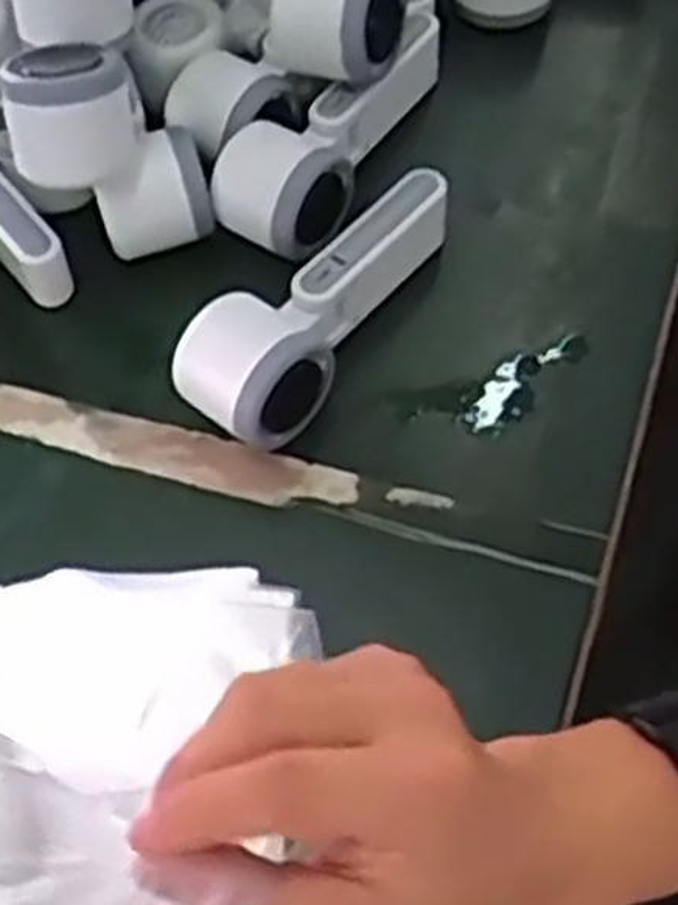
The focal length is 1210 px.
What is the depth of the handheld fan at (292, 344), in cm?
58.4
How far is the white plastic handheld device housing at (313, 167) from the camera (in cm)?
64.6
